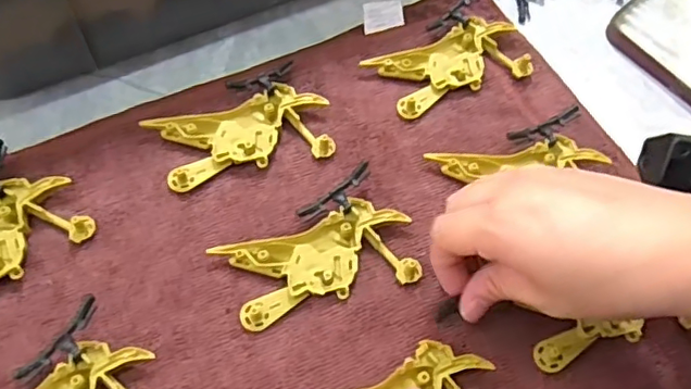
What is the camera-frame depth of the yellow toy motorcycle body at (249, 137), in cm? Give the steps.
Edges: (166, 140), (329, 101)
Actual size parallel to the image plane ≈ 9.9 cm
Apparent size = √((329 - 166)² + (140 - 101)²) = 168 px
Focal length ≈ 610 px
Distance from the camera = focal length × actual size / apparent size = 610 × 9.9 / 168 = 35.9 cm
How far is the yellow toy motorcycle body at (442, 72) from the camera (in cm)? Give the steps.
Edges: (395, 107), (530, 55)
Actual size parallel to the image plane ≈ 9.5 cm
Apparent size = √((530 - 395)² + (107 - 55)²) = 145 px
Distance from the camera = focal length × actual size / apparent size = 610 × 9.5 / 145 = 40.0 cm
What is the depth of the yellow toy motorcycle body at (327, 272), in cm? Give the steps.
Edges: (239, 319), (419, 262)
Actual size parallel to the image plane ≈ 10.2 cm
Apparent size = √((419 - 239)² + (319 - 262)²) = 189 px
Distance from the camera = focal length × actual size / apparent size = 610 × 10.2 / 189 = 32.9 cm
